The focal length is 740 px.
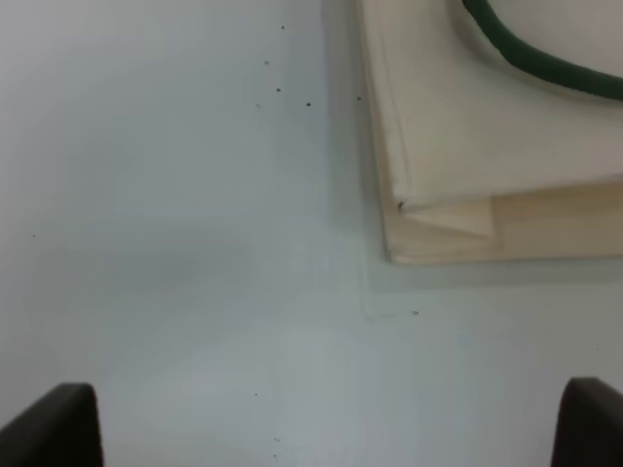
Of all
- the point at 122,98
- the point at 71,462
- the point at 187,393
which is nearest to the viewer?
the point at 71,462

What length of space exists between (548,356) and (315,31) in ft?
0.825

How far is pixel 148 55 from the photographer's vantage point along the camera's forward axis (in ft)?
1.573

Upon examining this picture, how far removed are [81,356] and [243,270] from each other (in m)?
0.092

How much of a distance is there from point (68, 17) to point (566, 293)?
36.0 centimetres

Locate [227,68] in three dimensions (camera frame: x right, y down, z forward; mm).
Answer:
(-53, -104, 473)

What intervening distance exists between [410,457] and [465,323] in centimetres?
7.6

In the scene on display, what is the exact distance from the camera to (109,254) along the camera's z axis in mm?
399

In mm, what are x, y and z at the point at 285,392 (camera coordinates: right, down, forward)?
(-12, 77, 355)

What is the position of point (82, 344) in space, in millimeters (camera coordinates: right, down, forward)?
(-114, 55, 369)

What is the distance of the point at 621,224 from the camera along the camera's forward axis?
0.393 meters

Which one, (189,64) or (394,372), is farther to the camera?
(189,64)

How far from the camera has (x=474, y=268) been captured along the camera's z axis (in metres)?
0.395

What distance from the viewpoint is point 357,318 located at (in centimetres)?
37.8

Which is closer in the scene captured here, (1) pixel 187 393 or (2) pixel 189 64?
(1) pixel 187 393

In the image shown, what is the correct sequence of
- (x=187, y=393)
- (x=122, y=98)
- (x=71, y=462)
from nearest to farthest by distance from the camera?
(x=71, y=462) < (x=187, y=393) < (x=122, y=98)

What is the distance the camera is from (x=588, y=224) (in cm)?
39.7

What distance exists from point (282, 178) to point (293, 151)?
0.067 feet

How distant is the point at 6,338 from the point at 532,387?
260 mm

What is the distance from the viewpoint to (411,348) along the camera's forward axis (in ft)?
1.211

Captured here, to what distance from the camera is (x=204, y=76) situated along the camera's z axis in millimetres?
469

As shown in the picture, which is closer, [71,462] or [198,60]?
[71,462]

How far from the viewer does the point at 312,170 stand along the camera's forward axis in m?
0.430
